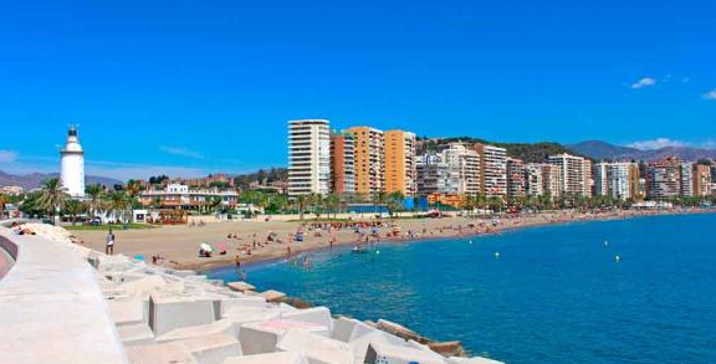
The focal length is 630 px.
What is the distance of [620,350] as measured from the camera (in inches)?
800

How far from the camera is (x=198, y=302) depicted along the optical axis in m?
12.0

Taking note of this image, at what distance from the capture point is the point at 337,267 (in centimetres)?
4702

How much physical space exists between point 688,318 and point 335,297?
624 inches

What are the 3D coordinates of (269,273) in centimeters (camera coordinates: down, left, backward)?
(626, 604, -4255)

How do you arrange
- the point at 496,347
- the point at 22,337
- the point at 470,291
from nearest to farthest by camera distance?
the point at 22,337
the point at 496,347
the point at 470,291

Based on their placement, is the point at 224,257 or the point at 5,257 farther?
the point at 224,257

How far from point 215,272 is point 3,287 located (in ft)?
105

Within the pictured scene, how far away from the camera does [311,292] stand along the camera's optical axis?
33237mm

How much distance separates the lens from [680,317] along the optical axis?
1032 inches

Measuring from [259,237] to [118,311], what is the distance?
60.6 m

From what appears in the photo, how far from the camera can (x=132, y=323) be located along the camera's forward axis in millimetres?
9449

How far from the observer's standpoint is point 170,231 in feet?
232

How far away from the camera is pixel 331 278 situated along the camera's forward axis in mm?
39643

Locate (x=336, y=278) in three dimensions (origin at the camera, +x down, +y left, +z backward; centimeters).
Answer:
(617, 138, -3977)

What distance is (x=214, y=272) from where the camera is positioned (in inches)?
1638

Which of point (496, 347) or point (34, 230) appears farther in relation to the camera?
point (34, 230)

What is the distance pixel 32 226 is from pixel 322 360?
1353 inches

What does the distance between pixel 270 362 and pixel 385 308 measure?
2074 cm

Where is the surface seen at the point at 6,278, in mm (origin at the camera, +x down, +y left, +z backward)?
(1784, 6455, -11504)

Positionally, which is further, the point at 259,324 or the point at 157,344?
the point at 259,324

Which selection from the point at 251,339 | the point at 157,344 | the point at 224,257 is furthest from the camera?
the point at 224,257

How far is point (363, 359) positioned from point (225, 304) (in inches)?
128
